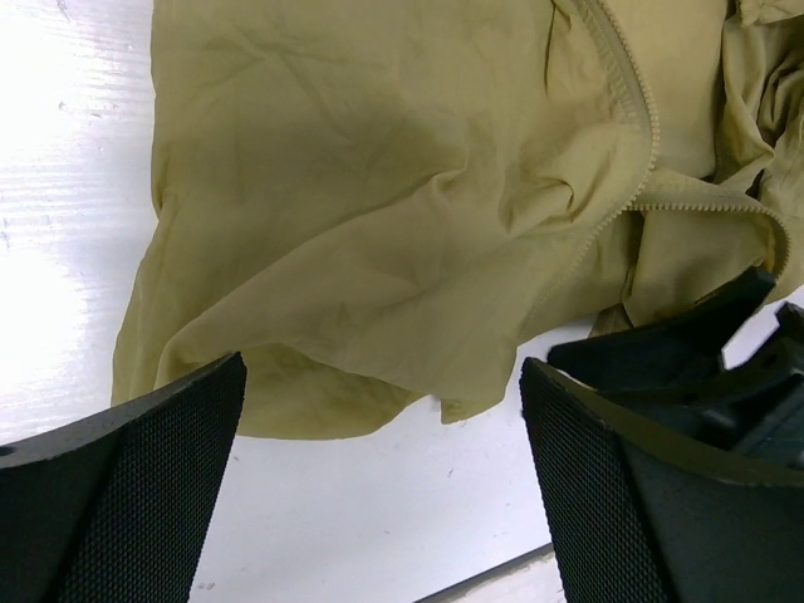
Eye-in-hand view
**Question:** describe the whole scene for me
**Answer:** A rumpled olive-yellow garment or cloth with zipper teeth along its edges lies on a white surface. Two dark, textured gripper fingers come in from the bottom of the frame, with more black hardware at the right. Nothing is clearly clamped between the fingers.

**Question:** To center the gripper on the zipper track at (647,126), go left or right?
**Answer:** Right.

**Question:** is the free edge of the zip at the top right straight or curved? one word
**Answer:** Curved

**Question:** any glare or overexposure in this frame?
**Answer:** Yes, the white surface is washed out toward the upper left.

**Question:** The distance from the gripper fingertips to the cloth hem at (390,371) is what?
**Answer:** About 0.078 m.

